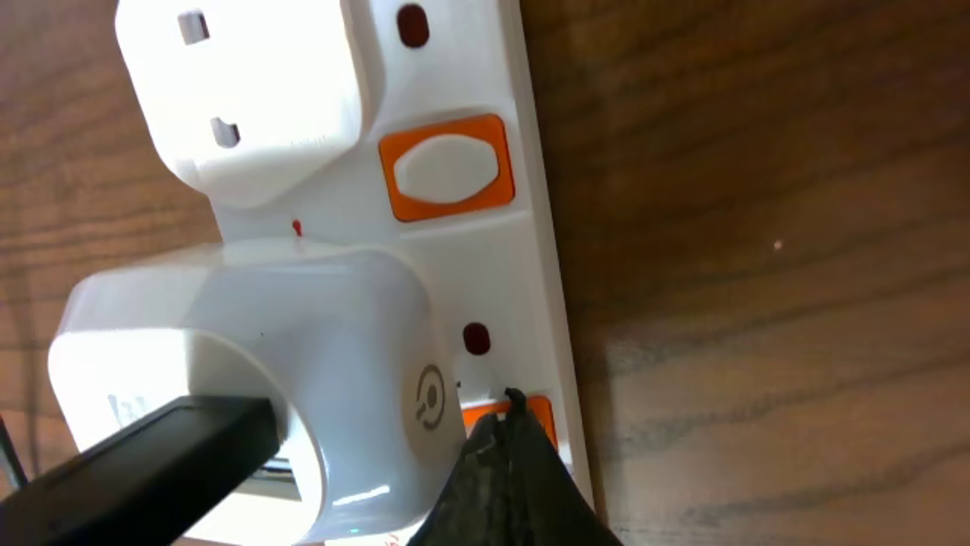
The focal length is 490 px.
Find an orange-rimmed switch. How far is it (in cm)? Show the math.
Position in the image: (446, 164)
Opposite edges: (386, 180), (508, 157)
Apparent size = sqrt((508 - 386)^2 + (180 - 157)^2) = 124 px
True size: about 2.2 cm
Depth = focal length * true size / apparent size = 490 * 2.2 / 124 = 8.7 cm
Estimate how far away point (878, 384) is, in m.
0.096
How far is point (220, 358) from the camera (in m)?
0.065
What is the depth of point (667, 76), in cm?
9.1
